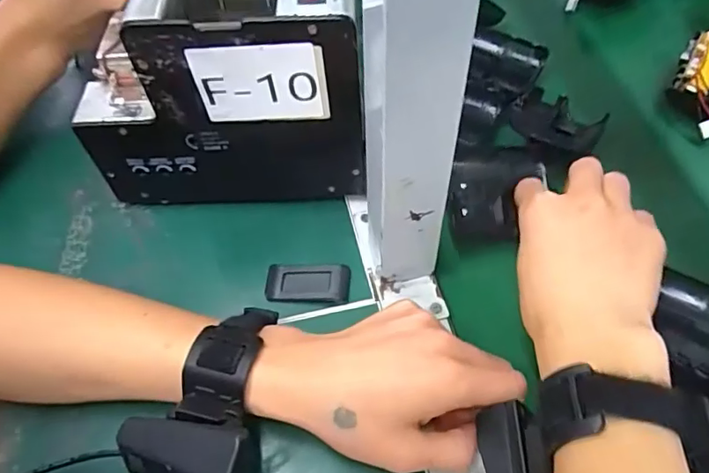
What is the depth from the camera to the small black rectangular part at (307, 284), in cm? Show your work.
Edges: (266, 284), (350, 284)
Physical size across the view ≈ 5.8 cm
Apparent size = 350 - 266 = 84 px
Focal length ≈ 540 px
Depth = focal length × physical size / apparent size = 540 × 5.8 / 84 = 37.3 cm
